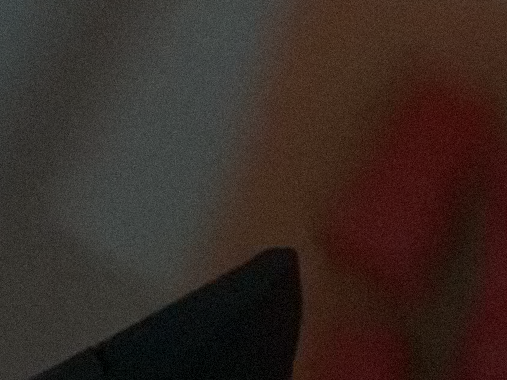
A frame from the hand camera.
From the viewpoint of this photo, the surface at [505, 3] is 8.1 inches away.
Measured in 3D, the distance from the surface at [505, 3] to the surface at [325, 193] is 2.9 inches.
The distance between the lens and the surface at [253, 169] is 8.9 inches.
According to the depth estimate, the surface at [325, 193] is 8.7 inches from the camera.
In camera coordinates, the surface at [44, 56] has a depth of 9.7 inches.
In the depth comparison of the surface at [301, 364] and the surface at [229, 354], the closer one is the surface at [229, 354].
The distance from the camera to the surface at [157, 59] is 9.3 inches.
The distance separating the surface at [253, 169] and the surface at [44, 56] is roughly 2.8 inches.
